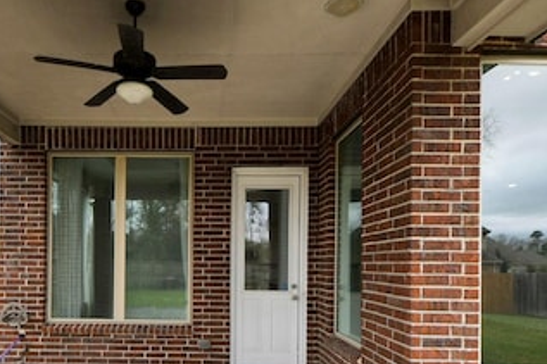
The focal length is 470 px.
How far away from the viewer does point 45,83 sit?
372 cm

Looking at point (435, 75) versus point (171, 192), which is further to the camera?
point (171, 192)

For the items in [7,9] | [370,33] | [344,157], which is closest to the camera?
[7,9]

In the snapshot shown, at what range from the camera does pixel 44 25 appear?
9.33 ft

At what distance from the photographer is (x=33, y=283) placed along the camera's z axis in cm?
447

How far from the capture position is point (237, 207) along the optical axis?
4.95 m

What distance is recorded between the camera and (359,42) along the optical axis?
342 cm

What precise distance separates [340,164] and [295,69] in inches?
42.2

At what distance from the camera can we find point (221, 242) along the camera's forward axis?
4852 millimetres

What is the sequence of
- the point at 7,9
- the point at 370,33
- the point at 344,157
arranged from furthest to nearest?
the point at 344,157
the point at 370,33
the point at 7,9

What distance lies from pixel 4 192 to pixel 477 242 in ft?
14.2

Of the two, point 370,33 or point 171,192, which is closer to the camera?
point 370,33

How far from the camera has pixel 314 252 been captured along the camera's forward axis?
488 cm

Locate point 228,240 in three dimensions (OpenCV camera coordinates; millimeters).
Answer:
(-489, 622, 4859)

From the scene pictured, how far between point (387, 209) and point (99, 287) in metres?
3.12

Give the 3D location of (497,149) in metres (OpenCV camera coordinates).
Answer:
(1.30, -0.16, 3.17)

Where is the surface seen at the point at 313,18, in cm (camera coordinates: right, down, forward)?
(19, -93, 303)

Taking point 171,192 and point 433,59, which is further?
point 171,192

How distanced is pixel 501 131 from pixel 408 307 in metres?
1.21

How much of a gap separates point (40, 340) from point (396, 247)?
3592 mm

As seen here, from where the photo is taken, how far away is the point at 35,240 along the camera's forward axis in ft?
15.0

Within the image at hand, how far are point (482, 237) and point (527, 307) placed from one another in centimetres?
49

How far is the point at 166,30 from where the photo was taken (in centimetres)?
300
